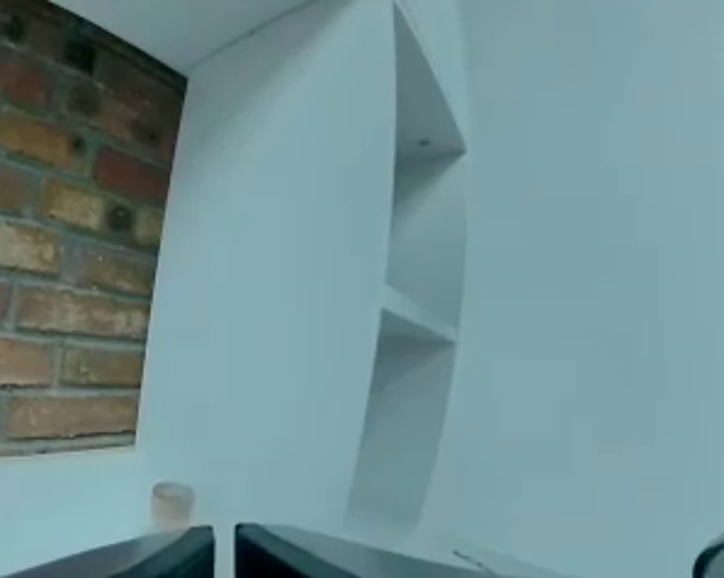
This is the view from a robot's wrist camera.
In this image, the depth of pixel [304, 183] is roughly 261 mm.
The Euclidean distance from pixel [59, 202] to pixel [372, 83] measures 309 mm.
Of the two, pixel [59, 202] and pixel [132, 338], the one nearest the camera is pixel [59, 202].
In the real scene, pixel [365, 100] and pixel [334, 137] are separated by 33 mm, point to point.
Seen from the camera, pixel [365, 100] lies at a depth of 255 mm.
The z-distance from the camera to pixel [334, 137] is 259 mm.
From pixel [132, 338] to pixel [304, 183] it is 279 mm.
